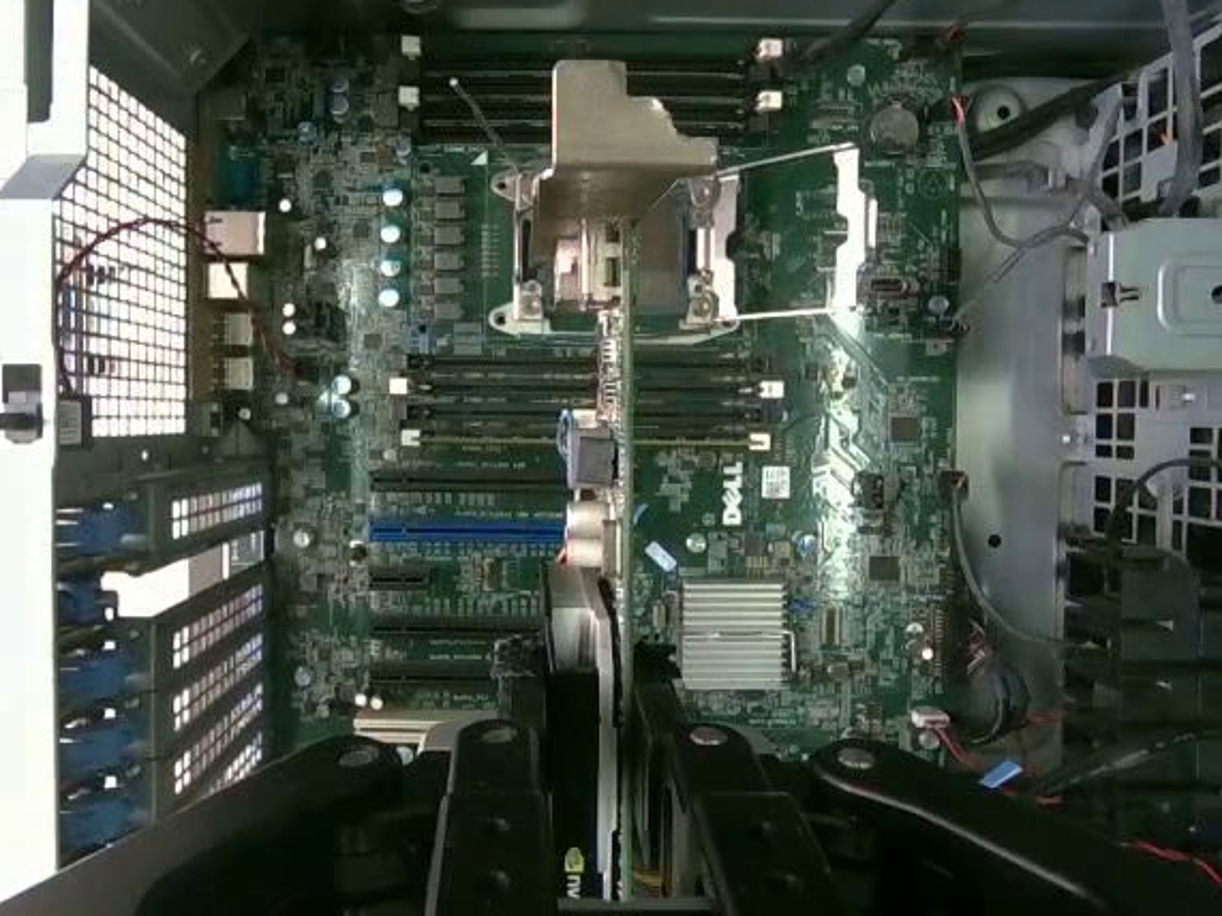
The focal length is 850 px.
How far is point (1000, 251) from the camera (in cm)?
35.3
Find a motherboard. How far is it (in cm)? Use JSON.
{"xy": [722, 356], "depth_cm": 34.7}
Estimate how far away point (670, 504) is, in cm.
35.0
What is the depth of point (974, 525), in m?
0.360
